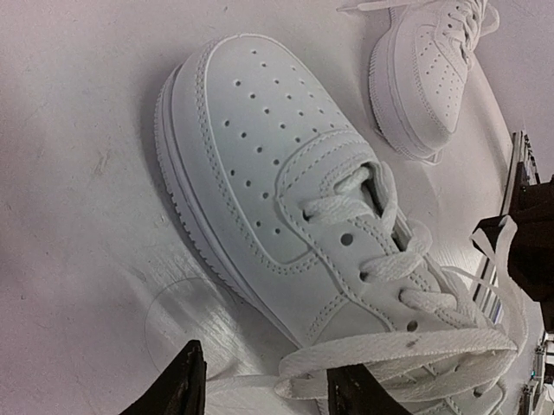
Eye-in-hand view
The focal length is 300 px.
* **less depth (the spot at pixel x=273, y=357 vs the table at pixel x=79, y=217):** the table at pixel x=79, y=217
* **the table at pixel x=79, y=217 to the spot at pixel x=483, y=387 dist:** 18.0 centimeters
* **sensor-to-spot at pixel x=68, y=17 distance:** 11.7 centimeters
